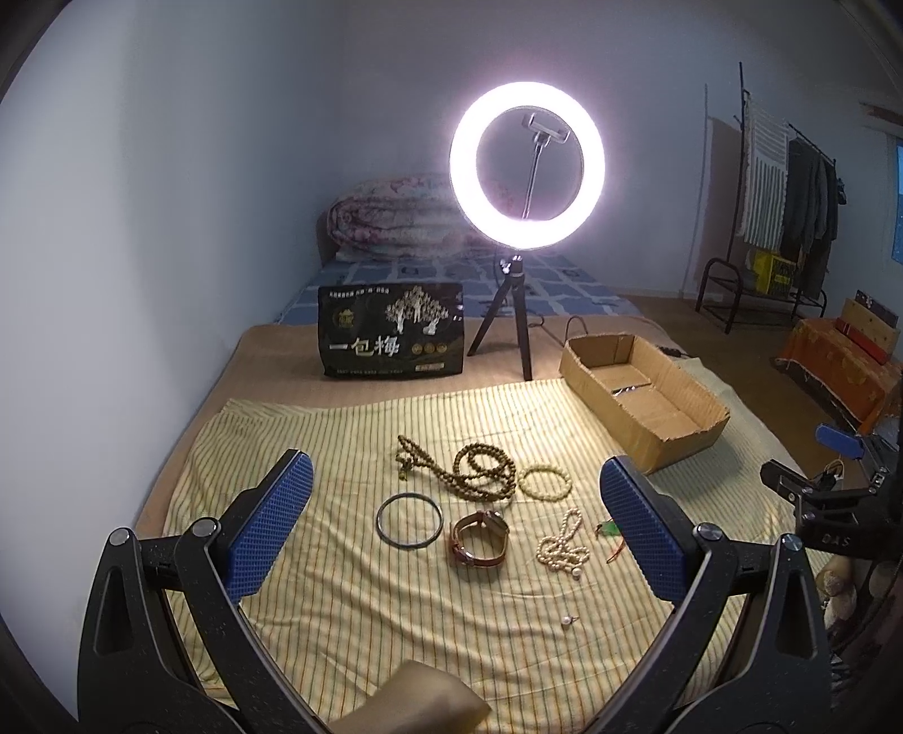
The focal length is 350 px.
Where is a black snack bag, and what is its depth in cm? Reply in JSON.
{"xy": [387, 330], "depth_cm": 54.1}
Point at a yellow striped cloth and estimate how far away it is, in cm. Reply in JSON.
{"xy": [346, 607], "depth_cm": 24.0}
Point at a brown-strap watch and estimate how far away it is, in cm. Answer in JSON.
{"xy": [487, 518], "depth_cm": 31.8}
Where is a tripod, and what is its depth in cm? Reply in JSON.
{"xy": [543, 136], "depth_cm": 42.1}
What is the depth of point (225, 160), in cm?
48.9
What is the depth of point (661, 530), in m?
0.067
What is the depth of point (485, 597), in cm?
25.8
